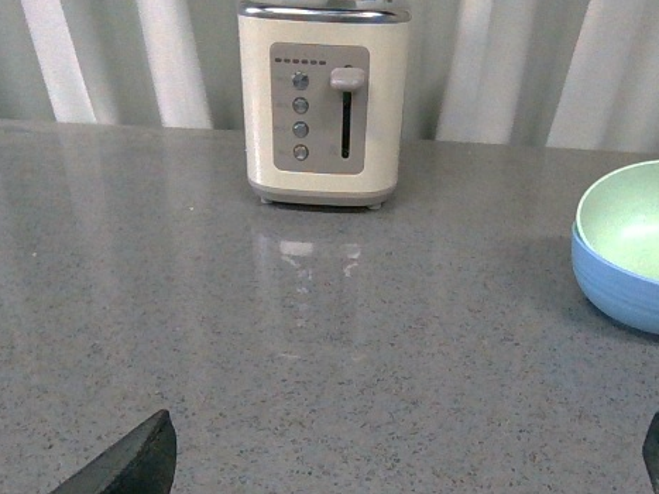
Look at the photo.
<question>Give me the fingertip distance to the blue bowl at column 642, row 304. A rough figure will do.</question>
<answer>About 305mm.</answer>
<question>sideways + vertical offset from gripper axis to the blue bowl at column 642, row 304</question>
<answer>174mm right, then 101mm down.</answer>
